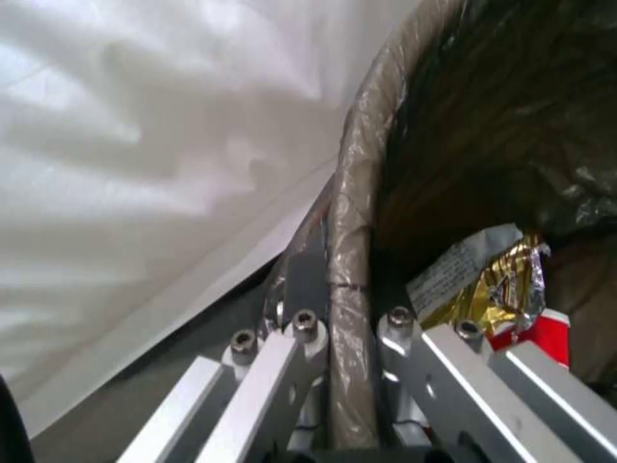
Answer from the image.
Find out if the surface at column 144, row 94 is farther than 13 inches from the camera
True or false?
False.
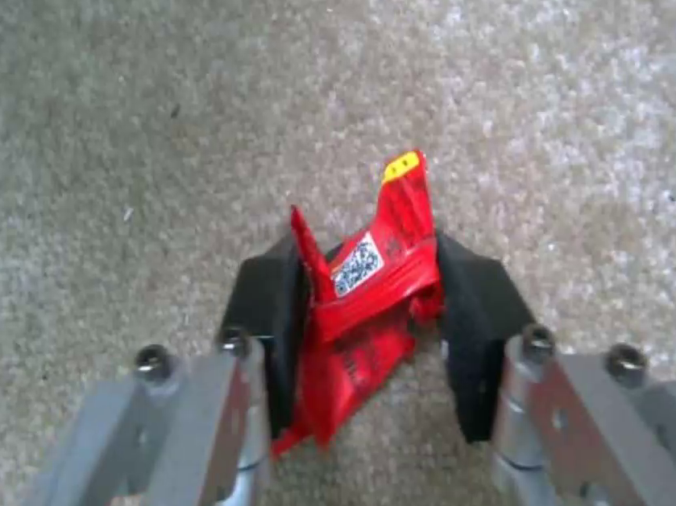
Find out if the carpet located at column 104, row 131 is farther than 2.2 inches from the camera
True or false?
True.
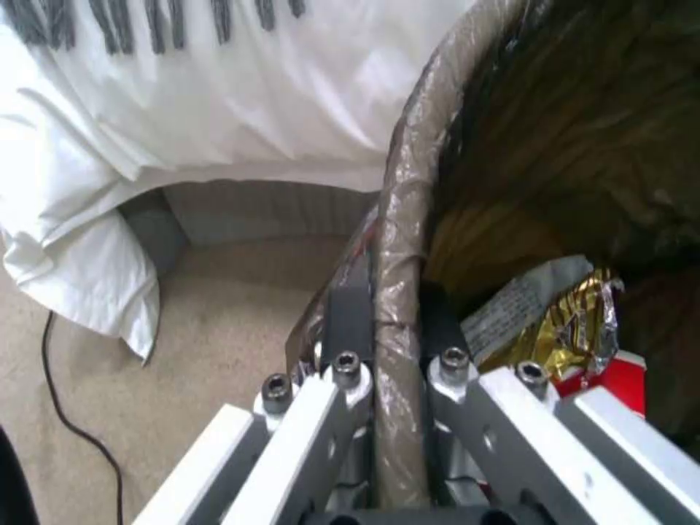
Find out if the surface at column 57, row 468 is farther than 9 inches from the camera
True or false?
True.
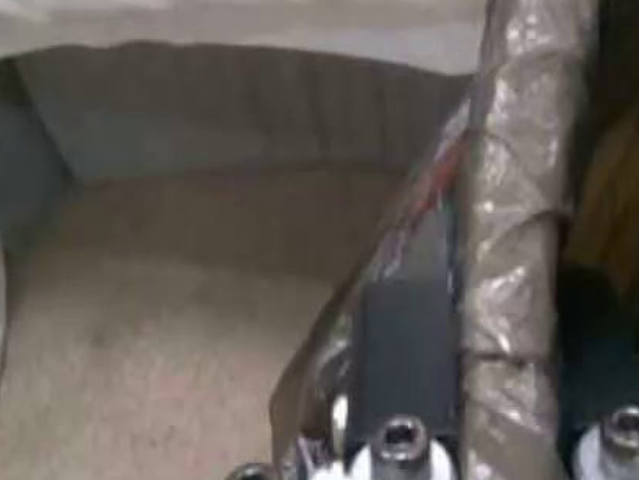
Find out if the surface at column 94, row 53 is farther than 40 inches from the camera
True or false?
False.
